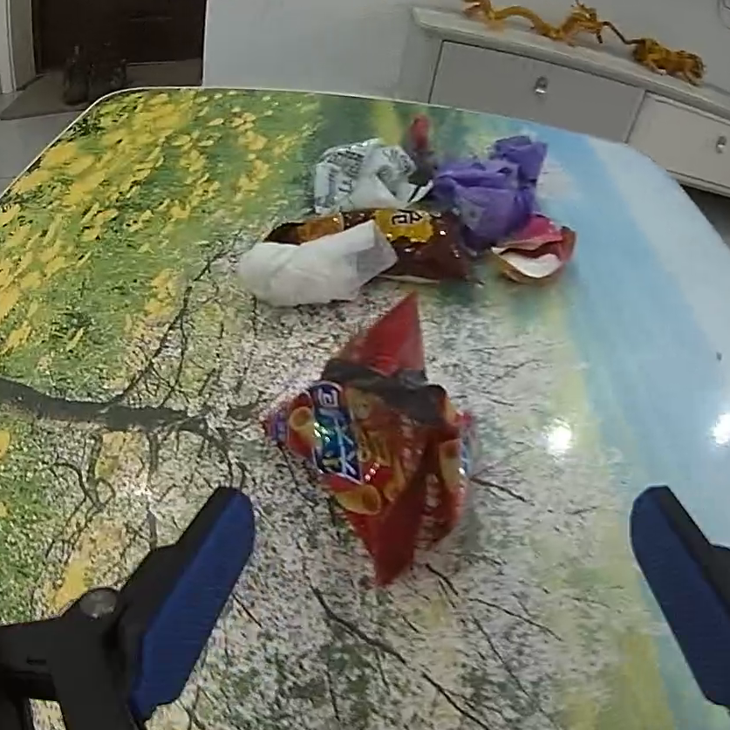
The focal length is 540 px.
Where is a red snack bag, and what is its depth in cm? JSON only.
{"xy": [385, 442], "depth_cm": 16.6}
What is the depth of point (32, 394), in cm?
18.3
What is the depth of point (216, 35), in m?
1.27
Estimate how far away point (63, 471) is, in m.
0.17
